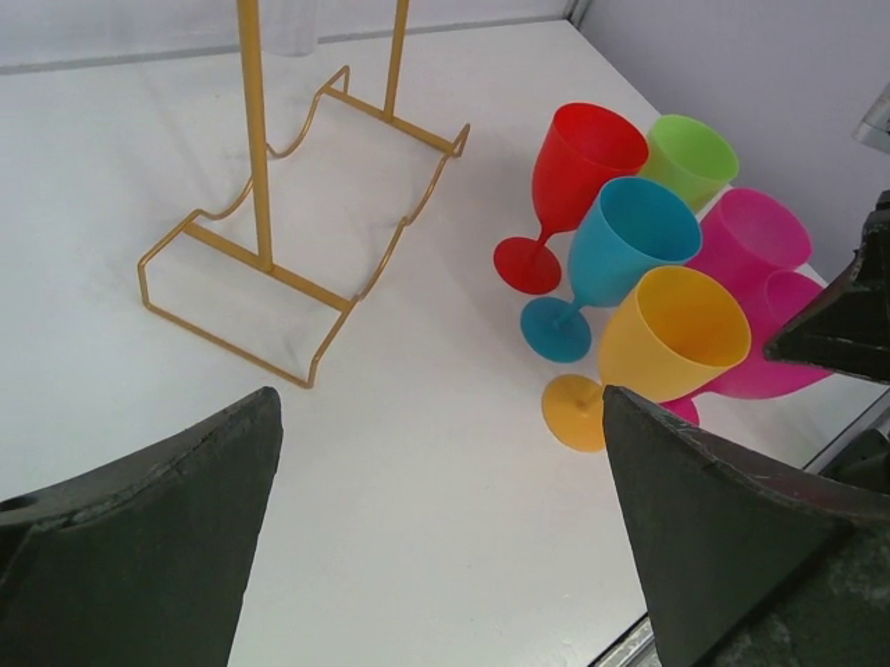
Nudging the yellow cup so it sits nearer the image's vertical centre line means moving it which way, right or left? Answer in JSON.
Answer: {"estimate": "left"}
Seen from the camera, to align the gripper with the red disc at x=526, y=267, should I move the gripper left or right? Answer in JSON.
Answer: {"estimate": "right"}
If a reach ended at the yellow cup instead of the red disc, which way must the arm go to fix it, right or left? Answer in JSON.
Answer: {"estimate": "left"}
